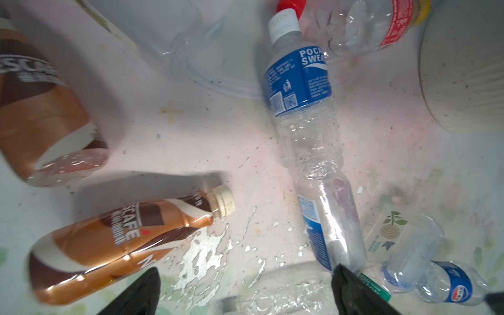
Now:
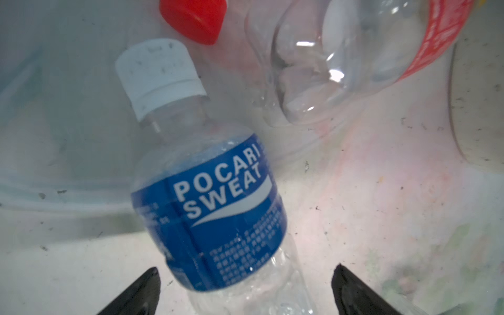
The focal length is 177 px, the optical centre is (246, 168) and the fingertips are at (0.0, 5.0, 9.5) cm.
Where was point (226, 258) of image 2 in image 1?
[313, 84]
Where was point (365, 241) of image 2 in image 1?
[368, 158]
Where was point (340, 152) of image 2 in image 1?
[352, 94]
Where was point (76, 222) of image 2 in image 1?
[222, 99]
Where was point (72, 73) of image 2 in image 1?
[234, 28]
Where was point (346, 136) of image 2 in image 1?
[356, 86]
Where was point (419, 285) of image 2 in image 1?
[407, 207]
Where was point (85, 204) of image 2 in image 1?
[227, 90]
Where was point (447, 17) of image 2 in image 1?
[401, 13]
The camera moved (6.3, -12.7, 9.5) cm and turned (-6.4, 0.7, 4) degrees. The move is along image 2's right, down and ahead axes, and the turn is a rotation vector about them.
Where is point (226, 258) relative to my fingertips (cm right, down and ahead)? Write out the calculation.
Match in image 1: (313, 84)
Lens distortion: small, but non-square pixels can throw off triangulation
Estimated depth ≈ 6.6 cm
Right of the camera ≈ -0.7 cm
Down from the camera ≈ 3.1 cm
From the fingertips = (right, down, depth) - fingertips = (-0.7, 3.1, 6.6) - (0.0, 5.0, 9.5) = (-0.7, -1.9, -2.9) cm
Is that point where the fingertips would close? no
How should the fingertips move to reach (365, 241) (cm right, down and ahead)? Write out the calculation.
Match in image 1: (368, 158)
Lens distortion: small
Without the rotation = (368, 158) rotated by (6.4, -0.7, -4) degrees = (365, 130)
Disparity in y = 130 - 241 = -111 px
Pixels from centre = 130 - 168 = -38 px
Depth = (focal length * move down - pixels from centre * move ahead) / disparity = (177 * (-12.7) - (-38) * 9.5) / (-111) = (-2247.9 - (-361)) / (-111) = -1886.9 / (-111) = 17.0 cm
Right of the camera ≈ 11.5 cm
Down from the camera ≈ 6.6 cm
From the fingertips = (right, down, depth) - fingertips = (11.5, 6.6, 17.0) - (0.0, 5.0, 9.5) = (11.5, 1.6, 7.5) cm
Is that point where the fingertips would close? no
